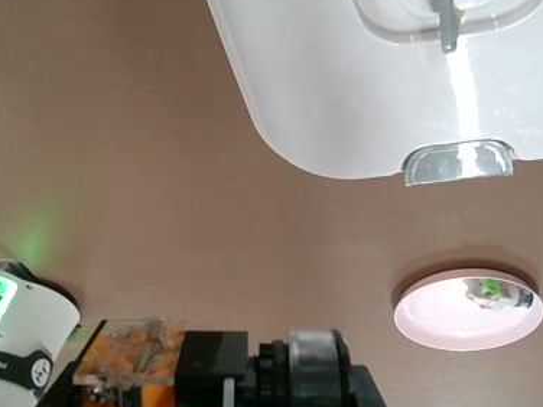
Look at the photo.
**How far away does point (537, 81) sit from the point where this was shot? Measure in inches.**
Point (537, 81) sits 11.8 in from the camera.

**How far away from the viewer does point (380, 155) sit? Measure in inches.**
In this image, the depth of point (380, 155) is roughly 13.7 in.

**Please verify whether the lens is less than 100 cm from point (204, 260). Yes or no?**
Yes.

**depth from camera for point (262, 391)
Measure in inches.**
The z-distance from the camera to point (262, 391) is 5.1 in.

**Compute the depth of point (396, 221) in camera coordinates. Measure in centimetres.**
The camera sees point (396, 221) at a depth of 63.2 cm.

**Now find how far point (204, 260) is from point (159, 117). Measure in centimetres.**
The distance of point (159, 117) from point (204, 260) is about 24.0 cm.

